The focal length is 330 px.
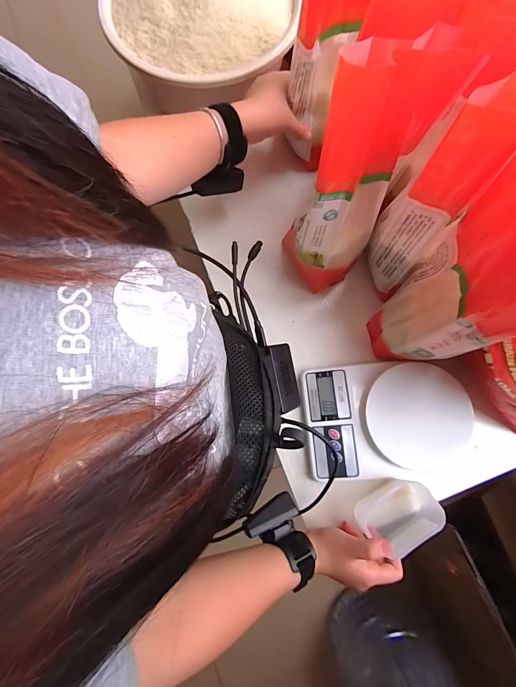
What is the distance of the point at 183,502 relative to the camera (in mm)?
179

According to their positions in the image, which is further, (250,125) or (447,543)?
(447,543)

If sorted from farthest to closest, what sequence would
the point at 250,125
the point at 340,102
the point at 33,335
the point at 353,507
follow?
the point at 353,507 → the point at 250,125 → the point at 340,102 → the point at 33,335

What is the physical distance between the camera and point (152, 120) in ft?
1.11

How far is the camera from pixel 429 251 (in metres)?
0.37

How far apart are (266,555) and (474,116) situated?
0.43 metres

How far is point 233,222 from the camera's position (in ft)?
1.68

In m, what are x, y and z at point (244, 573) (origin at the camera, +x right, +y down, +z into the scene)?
(-0.013, 0.226, 0.323)

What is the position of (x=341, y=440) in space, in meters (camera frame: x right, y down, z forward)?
(0.109, 0.126, 0.430)

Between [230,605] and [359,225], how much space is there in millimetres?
415

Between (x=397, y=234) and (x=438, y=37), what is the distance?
16.8 centimetres

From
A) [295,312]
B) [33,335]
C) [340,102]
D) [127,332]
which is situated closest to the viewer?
[33,335]

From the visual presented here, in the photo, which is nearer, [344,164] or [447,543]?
[344,164]

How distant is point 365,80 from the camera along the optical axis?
239mm

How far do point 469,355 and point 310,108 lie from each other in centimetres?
37.7

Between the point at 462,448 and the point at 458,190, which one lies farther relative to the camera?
the point at 462,448

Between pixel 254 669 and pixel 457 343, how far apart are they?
130.7 cm

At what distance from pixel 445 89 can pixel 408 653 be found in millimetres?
952

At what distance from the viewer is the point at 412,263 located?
394 mm

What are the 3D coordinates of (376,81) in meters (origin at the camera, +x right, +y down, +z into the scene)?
(0.086, -0.192, 0.241)

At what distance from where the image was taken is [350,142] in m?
0.28

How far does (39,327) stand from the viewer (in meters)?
0.14

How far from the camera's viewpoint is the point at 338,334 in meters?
0.48
